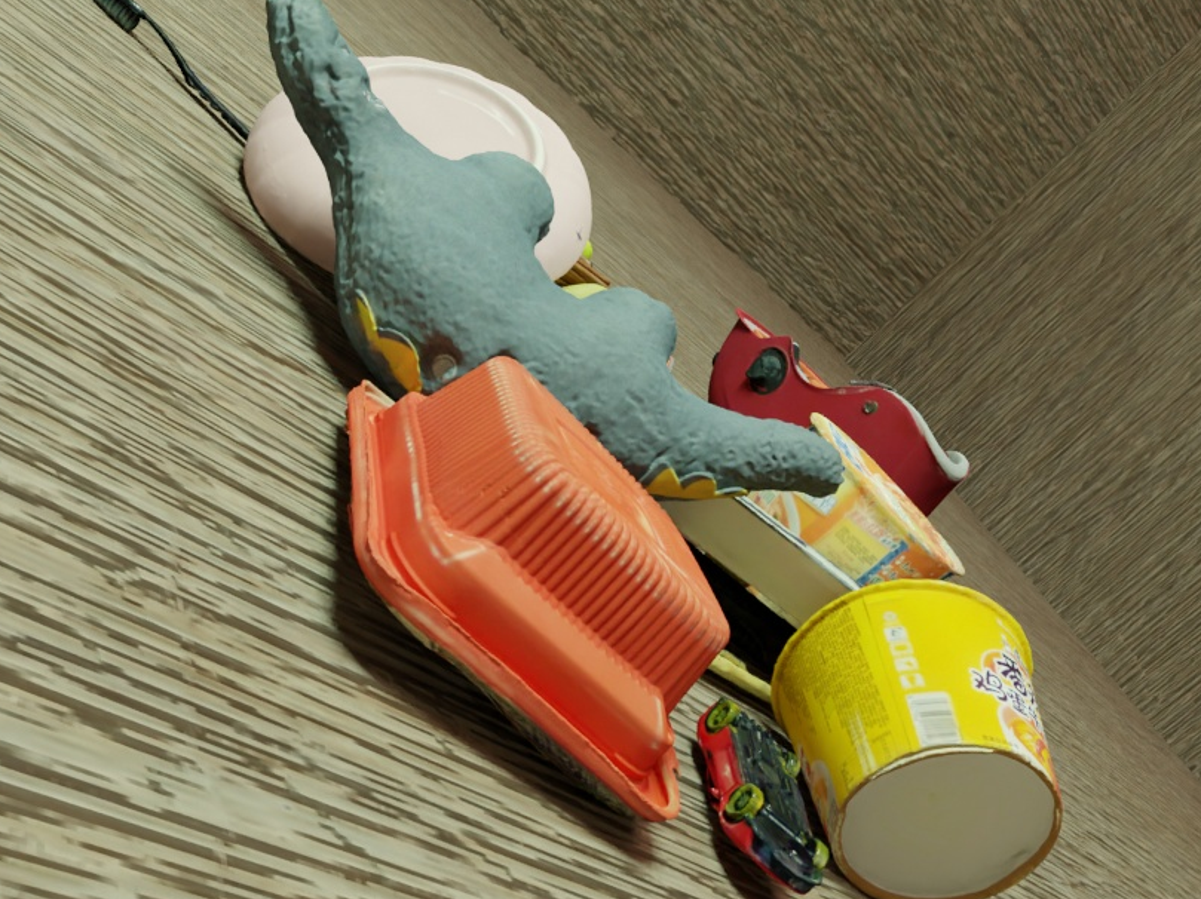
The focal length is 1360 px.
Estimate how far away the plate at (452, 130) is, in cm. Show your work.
Opposite edges: (243, 163), (588, 176)
Physical span: about 18.7 cm
Span in the image = sqrt((588 - 243)^2 + (176 - 163)^2) = 345 px
Distance = focal length * physical span / span in the image = 1360 * 18.7 / 345 = 73.7 cm
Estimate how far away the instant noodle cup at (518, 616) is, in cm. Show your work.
Opposite edges: (354, 387), (676, 707)
Physical span: about 17.9 cm
Span in the image = sqrt((676 - 354)^2 + (707 - 387)^2) = 454 px
Distance = focal length * physical span / span in the image = 1360 * 17.9 / 454 = 53.6 cm
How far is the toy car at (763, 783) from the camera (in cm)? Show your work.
Opposite edges: (726, 696), (795, 891)
Physical span: about 8.9 cm
Span in the image = sqrt((795 - 726)^2 + (891 - 696)^2) = 207 px
Distance = focal length * physical span / span in the image = 1360 * 8.9 / 207 = 58.5 cm
